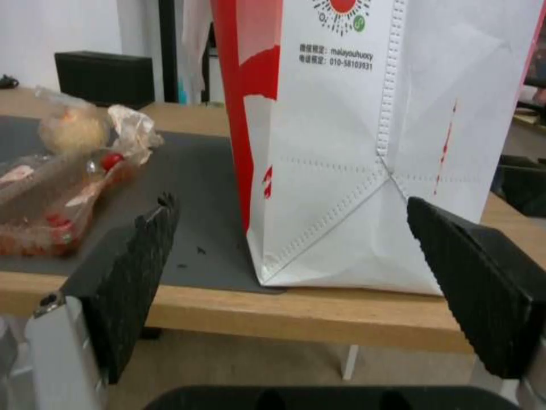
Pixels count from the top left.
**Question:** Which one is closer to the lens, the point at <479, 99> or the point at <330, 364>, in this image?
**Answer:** The point at <479, 99>.

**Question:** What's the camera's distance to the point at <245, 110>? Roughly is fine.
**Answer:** 252mm.

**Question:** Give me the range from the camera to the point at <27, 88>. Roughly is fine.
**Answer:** 843mm.

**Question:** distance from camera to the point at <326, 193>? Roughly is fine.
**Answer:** 239mm.

